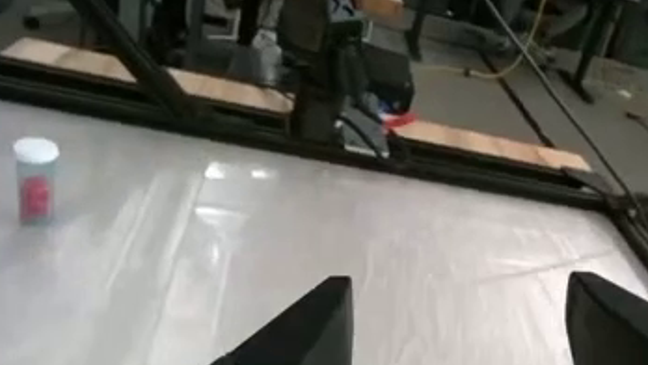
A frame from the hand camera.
1. For this image, determine the depth of the spot at [354, 263].
A. 244 millimetres
B. 117 millimetres
C. 56 millimetres
D. 509 millimetres
D. 509 millimetres
2. I'd like the distance from the camera to the spot at [635, 34].
A. 8004 millimetres
B. 4325 millimetres
B. 4325 millimetres
3. How far does the spot at [293, 364] lie from the point of view of this shot?
A. 72 millimetres
B. 123 millimetres
C. 43 millimetres
A. 72 millimetres
